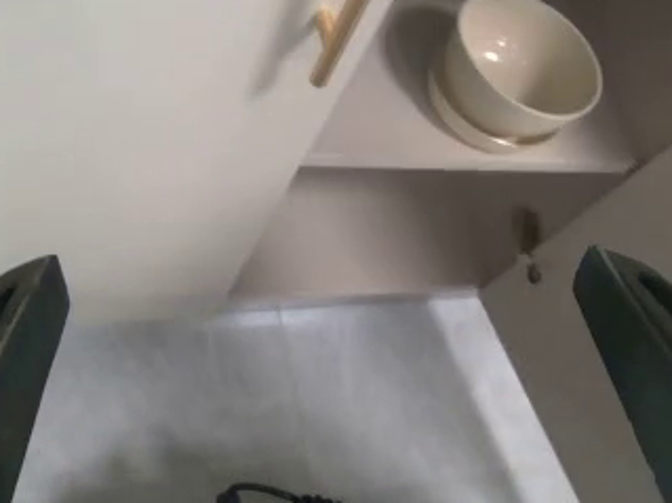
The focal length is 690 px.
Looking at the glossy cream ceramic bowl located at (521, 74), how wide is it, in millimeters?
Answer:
About 138 mm.
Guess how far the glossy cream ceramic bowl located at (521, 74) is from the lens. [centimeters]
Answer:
I'd say 64.9 cm.
